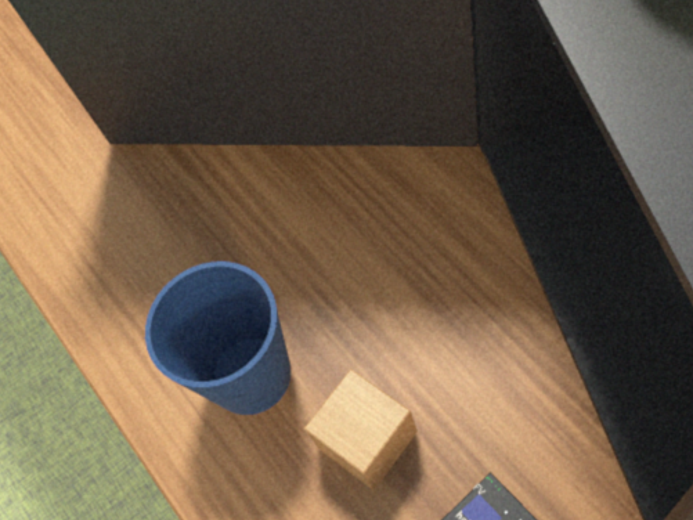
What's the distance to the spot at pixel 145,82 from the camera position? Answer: Approximately 57.0 cm
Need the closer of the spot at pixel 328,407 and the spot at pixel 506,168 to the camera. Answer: The spot at pixel 328,407
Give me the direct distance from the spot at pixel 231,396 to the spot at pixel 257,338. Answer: Approximately 7.5 cm
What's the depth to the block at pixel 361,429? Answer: Approximately 47.5 cm
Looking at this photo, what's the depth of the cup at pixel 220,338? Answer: Approximately 54.1 cm
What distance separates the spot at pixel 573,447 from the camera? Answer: Approximately 49.3 cm
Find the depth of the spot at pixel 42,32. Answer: Approximately 53.6 cm
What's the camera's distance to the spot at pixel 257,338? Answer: Approximately 55.1 cm
